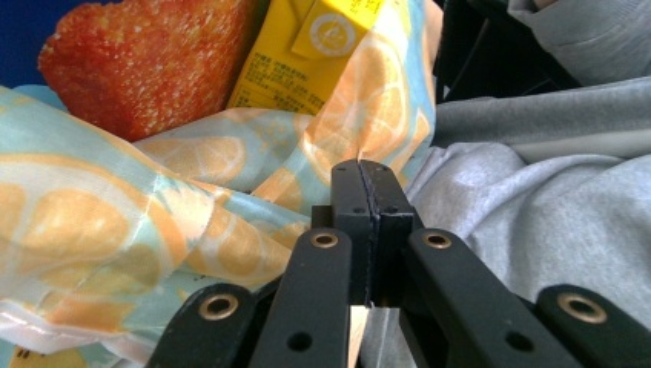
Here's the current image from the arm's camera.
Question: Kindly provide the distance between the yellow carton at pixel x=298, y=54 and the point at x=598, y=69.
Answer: 35.2 cm

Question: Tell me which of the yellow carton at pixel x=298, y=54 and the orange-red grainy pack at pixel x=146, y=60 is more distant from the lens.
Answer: The yellow carton

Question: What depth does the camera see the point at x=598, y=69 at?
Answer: 32.2 cm

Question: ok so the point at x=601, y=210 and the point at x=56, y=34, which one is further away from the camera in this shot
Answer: The point at x=601, y=210

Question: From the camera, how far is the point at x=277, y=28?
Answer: 10.6 cm

